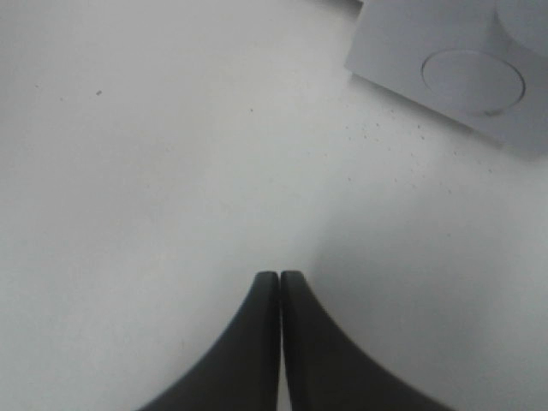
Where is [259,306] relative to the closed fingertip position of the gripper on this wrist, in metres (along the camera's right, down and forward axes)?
(-0.003, -0.006, -0.026)

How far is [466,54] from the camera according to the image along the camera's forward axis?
0.443 ft

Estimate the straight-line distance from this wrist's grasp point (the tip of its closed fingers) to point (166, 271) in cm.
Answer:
7.0

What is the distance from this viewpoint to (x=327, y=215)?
0.605 feet

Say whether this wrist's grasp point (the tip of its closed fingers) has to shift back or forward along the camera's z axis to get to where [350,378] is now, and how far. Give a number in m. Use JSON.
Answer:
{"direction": "back", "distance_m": 0.052}

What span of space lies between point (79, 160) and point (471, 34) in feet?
0.508

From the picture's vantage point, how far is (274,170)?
0.187 metres

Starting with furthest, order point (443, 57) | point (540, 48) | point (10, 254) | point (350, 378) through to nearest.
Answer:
point (10, 254) > point (443, 57) > point (540, 48) > point (350, 378)

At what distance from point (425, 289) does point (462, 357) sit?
3.0cm

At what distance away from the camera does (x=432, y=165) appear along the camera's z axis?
192mm

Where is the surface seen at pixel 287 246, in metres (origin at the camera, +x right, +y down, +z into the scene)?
(0.005, 0.024, 0.180)

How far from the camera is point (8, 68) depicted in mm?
191

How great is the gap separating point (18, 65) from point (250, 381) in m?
0.186

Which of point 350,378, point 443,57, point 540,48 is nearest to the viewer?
point 350,378

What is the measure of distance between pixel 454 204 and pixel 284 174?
0.247ft

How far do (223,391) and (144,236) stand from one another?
123 millimetres

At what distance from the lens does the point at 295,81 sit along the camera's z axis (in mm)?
199

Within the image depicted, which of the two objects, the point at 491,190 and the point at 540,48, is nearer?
the point at 540,48

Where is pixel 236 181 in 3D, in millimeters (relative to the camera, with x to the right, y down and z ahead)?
(-16, -4, 185)

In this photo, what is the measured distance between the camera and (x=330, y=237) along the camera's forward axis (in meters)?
0.182

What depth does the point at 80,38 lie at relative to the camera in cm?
19.6

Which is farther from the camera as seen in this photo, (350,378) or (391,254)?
(391,254)

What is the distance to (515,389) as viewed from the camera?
17.4cm

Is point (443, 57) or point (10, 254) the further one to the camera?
point (10, 254)

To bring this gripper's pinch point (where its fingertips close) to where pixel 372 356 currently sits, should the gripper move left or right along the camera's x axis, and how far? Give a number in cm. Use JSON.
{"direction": "right", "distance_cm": 3.9}

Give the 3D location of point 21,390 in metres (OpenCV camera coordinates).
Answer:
(-0.095, 0.076, 0.163)

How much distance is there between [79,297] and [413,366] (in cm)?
13.6
